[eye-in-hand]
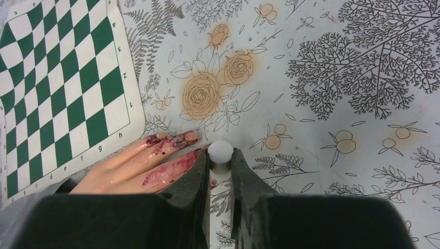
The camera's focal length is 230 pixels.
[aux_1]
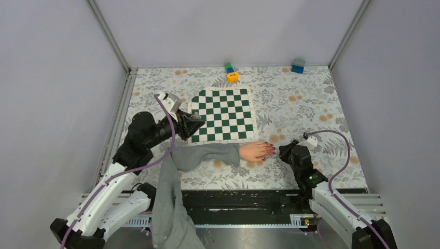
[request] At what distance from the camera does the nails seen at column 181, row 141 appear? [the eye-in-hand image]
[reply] 0.187 meters
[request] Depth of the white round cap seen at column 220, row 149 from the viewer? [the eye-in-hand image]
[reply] 0.134 meters
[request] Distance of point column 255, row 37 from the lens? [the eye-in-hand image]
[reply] 0.182 meters
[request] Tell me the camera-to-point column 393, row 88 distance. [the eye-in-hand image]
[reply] 0.134 meters
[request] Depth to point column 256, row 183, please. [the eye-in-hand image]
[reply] 0.086 meters
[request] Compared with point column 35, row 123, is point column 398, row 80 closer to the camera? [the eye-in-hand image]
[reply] yes
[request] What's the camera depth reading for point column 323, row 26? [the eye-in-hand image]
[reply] 0.158 meters
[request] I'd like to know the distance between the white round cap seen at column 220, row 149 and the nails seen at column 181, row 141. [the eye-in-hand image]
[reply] 0.062 meters
